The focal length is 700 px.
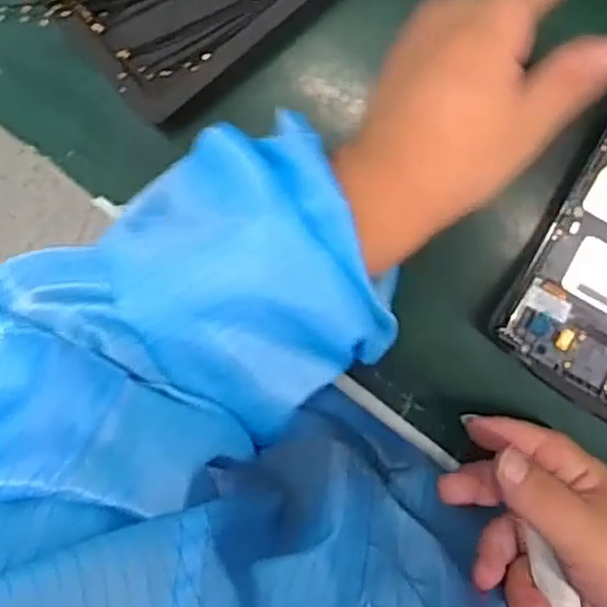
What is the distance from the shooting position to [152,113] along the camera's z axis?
36.4cm

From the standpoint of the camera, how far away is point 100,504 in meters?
0.232

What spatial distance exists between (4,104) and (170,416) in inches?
9.11

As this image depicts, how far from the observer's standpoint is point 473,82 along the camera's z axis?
0.257 metres

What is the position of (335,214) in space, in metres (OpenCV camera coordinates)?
(0.013, -0.035, 0.256)

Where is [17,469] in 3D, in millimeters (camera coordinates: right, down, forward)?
(-76, 42, 227)

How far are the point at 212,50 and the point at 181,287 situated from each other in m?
0.155

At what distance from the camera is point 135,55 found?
36.1 cm

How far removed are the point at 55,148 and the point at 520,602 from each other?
1.042 ft

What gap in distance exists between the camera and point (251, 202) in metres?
0.261

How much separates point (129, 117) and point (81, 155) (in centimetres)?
3.5

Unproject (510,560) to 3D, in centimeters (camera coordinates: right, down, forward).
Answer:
(9.9, 11.5, 33.9)

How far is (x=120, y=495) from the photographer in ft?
0.774

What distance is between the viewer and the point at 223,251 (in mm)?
258

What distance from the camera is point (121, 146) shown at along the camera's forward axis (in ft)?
1.231

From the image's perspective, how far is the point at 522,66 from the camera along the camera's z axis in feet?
0.862
